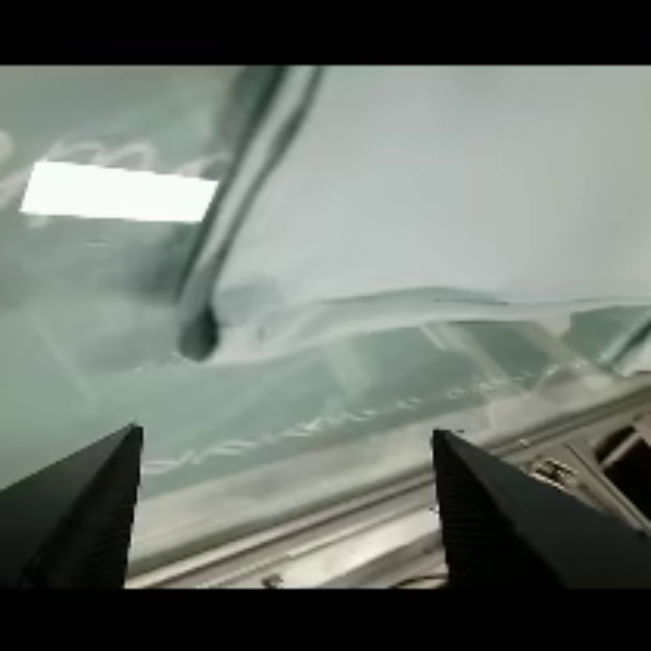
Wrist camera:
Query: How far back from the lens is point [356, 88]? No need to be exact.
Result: 0.18 meters
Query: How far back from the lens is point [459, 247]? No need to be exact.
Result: 0.27 meters
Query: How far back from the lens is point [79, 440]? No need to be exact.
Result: 0.22 meters
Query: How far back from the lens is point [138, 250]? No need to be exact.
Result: 0.18 meters
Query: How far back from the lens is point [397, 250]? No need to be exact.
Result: 0.24 meters
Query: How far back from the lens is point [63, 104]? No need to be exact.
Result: 0.14 meters
